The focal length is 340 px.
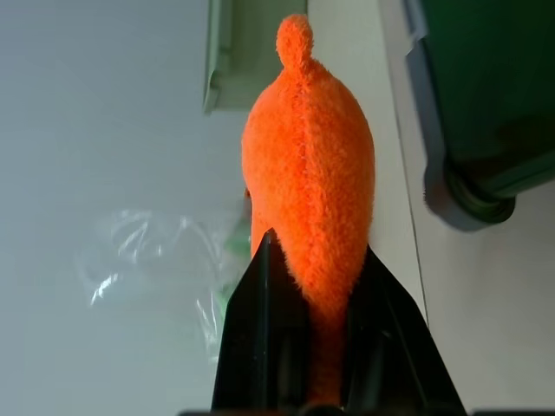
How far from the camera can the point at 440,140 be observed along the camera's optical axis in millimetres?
155

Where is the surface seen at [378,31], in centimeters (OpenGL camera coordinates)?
(10.4, 18.4, -34.9)

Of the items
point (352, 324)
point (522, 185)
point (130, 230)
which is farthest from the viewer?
point (130, 230)

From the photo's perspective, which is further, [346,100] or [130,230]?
[130,230]

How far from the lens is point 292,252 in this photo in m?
0.065

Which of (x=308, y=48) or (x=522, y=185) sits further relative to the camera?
(x=522, y=185)

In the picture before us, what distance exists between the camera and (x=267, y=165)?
72 millimetres

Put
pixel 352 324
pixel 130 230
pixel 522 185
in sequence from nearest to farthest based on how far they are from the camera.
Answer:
1. pixel 352 324
2. pixel 522 185
3. pixel 130 230

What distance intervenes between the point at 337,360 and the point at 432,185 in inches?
4.69

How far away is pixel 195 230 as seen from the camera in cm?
37.6

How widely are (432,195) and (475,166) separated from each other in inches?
1.00

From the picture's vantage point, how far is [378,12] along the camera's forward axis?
13.77 inches

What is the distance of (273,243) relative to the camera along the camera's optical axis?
7.0cm

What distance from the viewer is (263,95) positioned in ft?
0.273

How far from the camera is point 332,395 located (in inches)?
2.60

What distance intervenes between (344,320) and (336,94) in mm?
45

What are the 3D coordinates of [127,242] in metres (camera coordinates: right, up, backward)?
(-0.165, -0.036, -0.375)

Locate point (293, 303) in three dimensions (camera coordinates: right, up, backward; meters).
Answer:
(0.003, -0.017, -0.061)

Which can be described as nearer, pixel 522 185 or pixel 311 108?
pixel 311 108

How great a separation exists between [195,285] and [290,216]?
0.332 m

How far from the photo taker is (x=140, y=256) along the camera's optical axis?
0.371m

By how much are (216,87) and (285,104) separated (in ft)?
1.527
